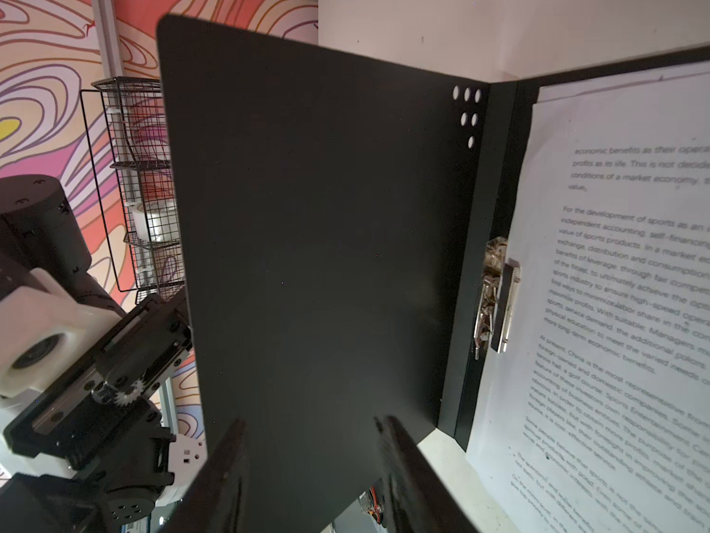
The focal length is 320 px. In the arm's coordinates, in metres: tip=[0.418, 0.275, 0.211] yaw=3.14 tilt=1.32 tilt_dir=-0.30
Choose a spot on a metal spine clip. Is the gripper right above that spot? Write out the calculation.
Metal spine clip: pixel (493, 304)
Where the gripper would land: (709, 347)
Gap right in the picture ~ -0.119 m
Gap up in the picture ~ -0.020 m, after correcting for the viewing angle (in raw pixels, the point is above the landing spot)
Picture right, in the arm's axes = (cos(yaw), sin(yaw)) = (cos(3.14), sin(3.14)) = (-1.000, 0.002)
Picture up, in the arm's axes = (-sin(yaw), cos(yaw)) = (-0.002, -1.000)
Move = gap right * picture right + gap up * picture up = -0.119 * (-1.000, 0.002) + (-0.020) * (-0.002, -1.000) = (0.119, 0.020) m
Goal = tip + move = (0.418, 0.275) + (0.119, 0.020) = (0.537, 0.295) m
Distance to move = sqrt(0.119**2 + 0.020**2) = 0.121 m
Lined up (within 0.02 m)? 0.121 >= 0.02, so no
